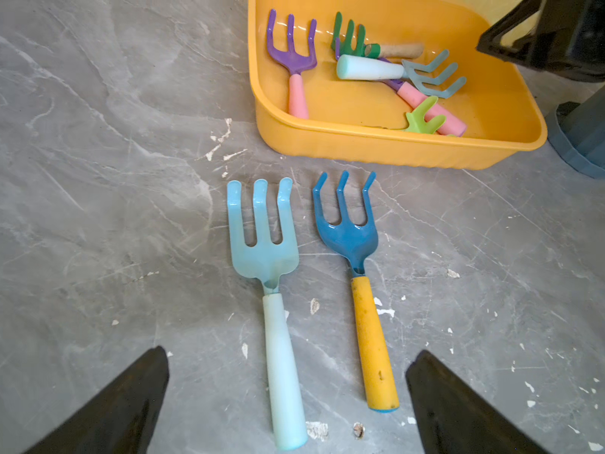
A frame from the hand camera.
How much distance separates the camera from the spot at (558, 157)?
0.434 m
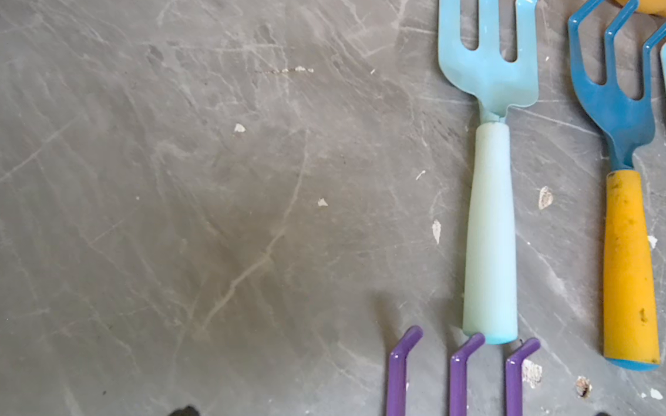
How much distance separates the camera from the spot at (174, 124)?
0.186 m
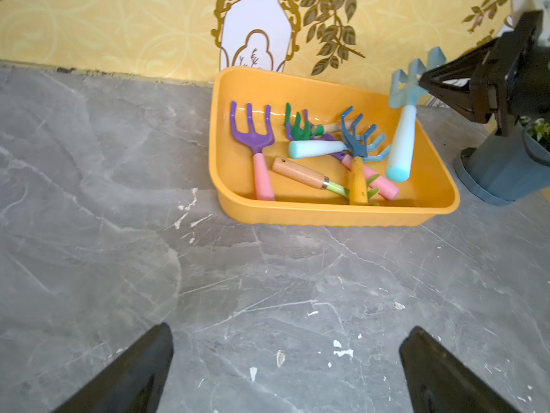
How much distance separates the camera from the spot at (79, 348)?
0.222 m
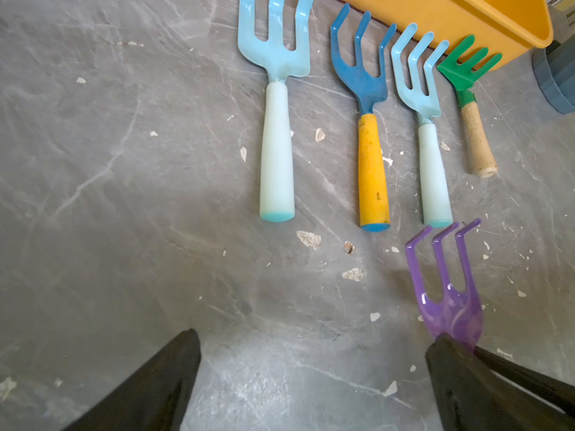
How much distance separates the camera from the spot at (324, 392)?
0.175 m
